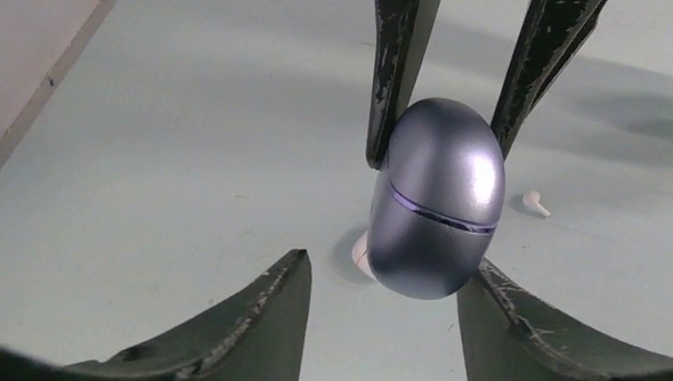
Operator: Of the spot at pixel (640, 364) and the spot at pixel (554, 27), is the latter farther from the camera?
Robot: yes
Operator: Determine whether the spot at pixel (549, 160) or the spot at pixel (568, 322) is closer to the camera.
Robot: the spot at pixel (568, 322)
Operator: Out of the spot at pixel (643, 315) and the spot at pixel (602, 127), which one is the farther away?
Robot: the spot at pixel (602, 127)
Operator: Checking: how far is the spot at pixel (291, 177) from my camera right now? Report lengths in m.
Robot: 0.500 m
